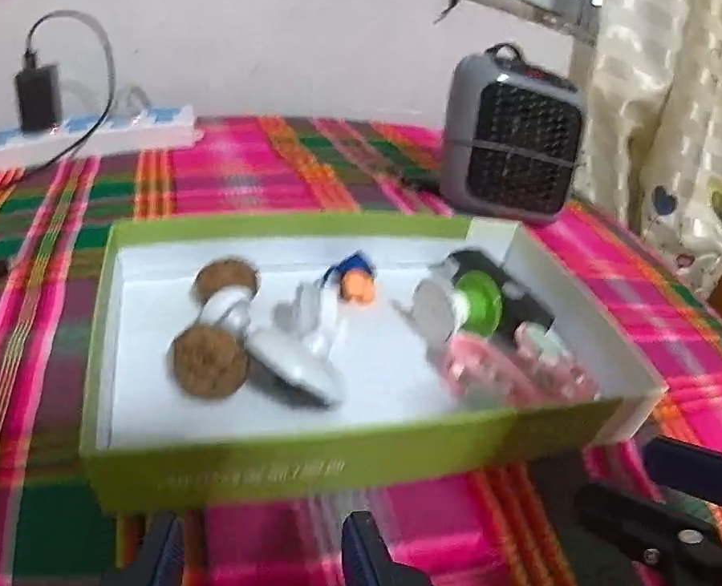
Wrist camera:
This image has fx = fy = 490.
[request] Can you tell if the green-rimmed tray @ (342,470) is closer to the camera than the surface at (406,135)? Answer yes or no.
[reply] Yes.
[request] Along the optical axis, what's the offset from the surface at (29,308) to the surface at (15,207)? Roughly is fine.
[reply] ~9 centimetres.
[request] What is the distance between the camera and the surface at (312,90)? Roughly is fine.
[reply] ~61 centimetres.
